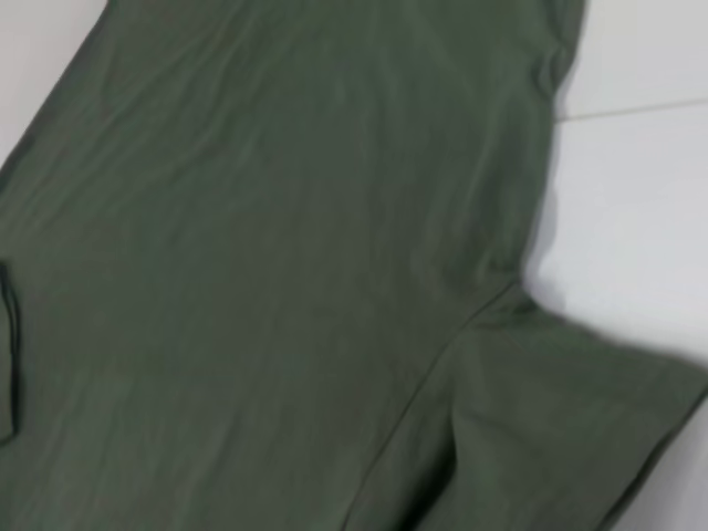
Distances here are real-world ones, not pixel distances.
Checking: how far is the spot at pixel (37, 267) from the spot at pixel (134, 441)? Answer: Around 214 millimetres, point to point.
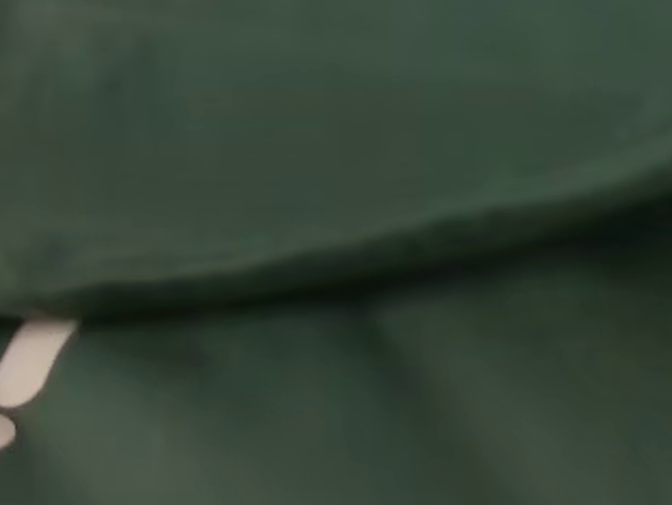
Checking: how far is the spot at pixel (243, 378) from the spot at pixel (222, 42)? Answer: Around 105 millimetres, point to point.
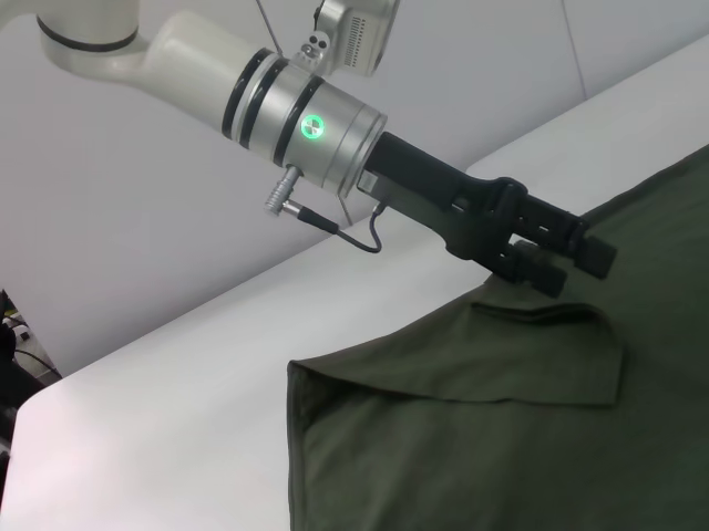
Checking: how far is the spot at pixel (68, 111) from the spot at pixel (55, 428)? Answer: Around 339 millimetres, point to point.
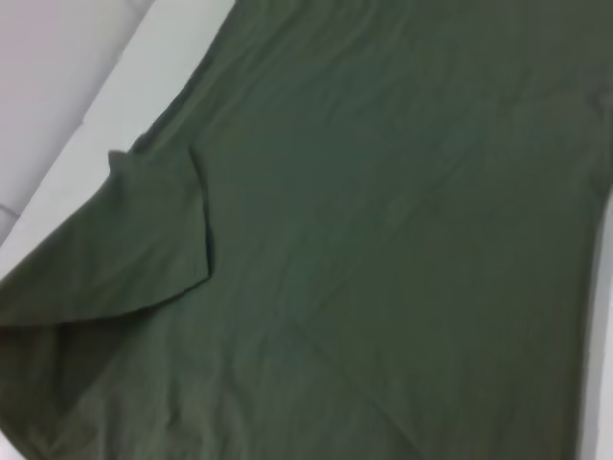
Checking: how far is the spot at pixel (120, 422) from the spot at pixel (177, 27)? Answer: Around 600 millimetres, point to point.
